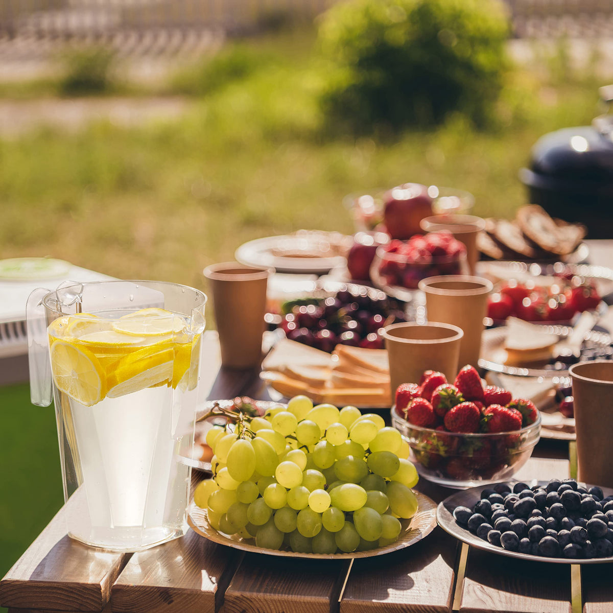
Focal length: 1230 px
1. How far off is the white plate at pixel 297,245 from whoever took this picture in m? Just the number.
2.14
2. distance camera the fruit platter at pixel 310,484
Use m. Just the number.
1.03
3. Estimate the distance between the camera and the clear plastic pitcher. Use m. Just the number.
1.02
4. How much distance lies between the white plate at pixel 297,245 and the brown disposable cup at pixel 238,310, point to point in m? Just the number.
0.66
5. Relative to the camera, is the spot at pixel 534,383 nearer than the spot at pixel 252,471? (Y/N)
N
6. What's the distance between the clear plastic pitcher at pixel 119,404 and the fruit platter at pixel 310,484 in m? Just the number.
0.17
